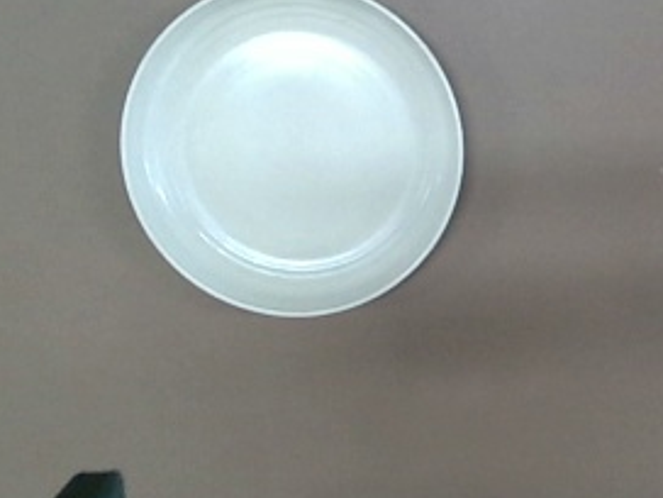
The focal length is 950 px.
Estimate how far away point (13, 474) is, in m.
0.604
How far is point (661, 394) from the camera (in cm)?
59.4
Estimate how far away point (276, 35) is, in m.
0.558
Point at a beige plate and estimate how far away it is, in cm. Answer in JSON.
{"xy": [293, 147], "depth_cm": 56.8}
